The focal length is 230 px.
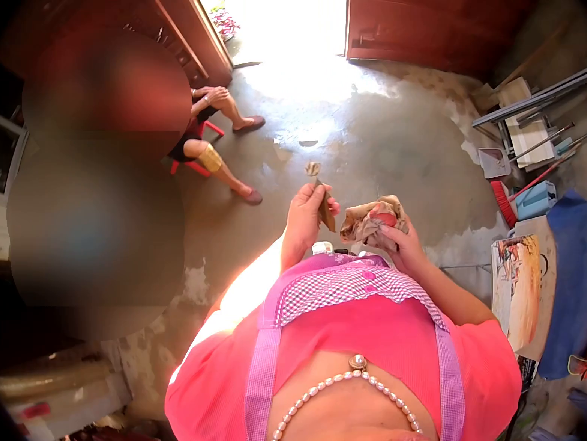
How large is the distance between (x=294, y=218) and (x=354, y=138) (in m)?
1.154

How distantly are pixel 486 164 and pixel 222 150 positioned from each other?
1898 mm

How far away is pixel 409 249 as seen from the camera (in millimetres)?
365

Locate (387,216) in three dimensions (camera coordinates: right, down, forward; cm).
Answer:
(16.6, -0.7, 38.4)

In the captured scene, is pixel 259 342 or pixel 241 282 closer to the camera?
pixel 259 342

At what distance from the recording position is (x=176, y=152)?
4.013ft

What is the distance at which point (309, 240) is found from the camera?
402 millimetres

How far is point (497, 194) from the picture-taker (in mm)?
1115

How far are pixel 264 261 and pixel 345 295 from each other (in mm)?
205

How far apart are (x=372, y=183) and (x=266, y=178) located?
643 mm

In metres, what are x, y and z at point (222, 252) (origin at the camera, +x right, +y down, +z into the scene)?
(-0.433, 0.195, 1.347)

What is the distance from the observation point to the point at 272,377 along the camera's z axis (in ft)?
0.572

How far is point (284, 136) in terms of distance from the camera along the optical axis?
1.422 meters

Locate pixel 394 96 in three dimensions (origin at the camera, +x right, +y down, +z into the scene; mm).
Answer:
(711, -876, 1351)

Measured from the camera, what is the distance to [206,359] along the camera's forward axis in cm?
20.5

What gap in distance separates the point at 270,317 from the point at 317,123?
4.469 ft

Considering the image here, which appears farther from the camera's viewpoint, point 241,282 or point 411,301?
point 241,282

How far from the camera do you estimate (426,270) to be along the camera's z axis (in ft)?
1.144

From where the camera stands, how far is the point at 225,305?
0.367 m

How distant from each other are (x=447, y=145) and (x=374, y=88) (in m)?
0.655
